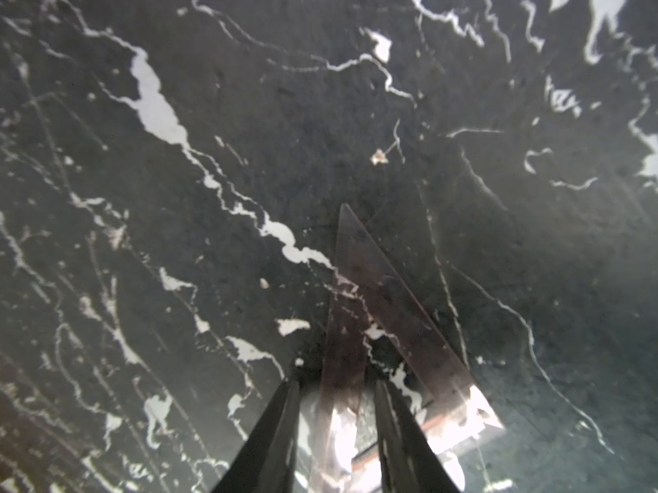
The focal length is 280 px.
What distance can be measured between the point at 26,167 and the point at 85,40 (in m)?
0.042

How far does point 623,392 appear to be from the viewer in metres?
0.091

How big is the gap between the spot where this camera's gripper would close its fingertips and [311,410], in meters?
0.011

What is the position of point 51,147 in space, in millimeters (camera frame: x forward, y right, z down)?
(90, -88, -30)

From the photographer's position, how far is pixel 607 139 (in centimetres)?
7.8

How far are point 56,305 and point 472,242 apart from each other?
141 millimetres

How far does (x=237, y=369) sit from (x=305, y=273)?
0.134 ft

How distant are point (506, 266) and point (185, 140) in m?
0.108

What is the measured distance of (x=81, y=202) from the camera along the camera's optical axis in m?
0.092

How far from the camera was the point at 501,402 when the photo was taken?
0.094 meters

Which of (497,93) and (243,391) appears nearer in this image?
(497,93)

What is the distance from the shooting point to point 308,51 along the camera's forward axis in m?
0.080

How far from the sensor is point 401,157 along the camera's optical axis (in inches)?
3.27

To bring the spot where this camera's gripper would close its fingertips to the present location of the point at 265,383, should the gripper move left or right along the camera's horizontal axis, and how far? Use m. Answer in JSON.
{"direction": "left", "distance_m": 0.026}

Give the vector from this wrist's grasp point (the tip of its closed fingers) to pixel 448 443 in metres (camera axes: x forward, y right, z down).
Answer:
(0.002, 0.039, 0.017)

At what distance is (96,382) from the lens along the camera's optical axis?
10.3 cm

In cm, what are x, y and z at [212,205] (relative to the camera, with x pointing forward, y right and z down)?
(8.9, -3.7, -1.2)

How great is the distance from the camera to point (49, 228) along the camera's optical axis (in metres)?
0.094

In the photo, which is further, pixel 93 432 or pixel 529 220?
pixel 93 432

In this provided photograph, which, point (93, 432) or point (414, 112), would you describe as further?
point (93, 432)

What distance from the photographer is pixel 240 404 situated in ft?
0.329

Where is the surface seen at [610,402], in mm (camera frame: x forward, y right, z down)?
(92, 96, 50)

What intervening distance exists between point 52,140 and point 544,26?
0.496ft

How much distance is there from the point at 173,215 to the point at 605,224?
136mm

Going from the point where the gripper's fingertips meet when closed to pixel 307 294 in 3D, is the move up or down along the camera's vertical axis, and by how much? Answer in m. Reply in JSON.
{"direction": "up", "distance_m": 0.034}
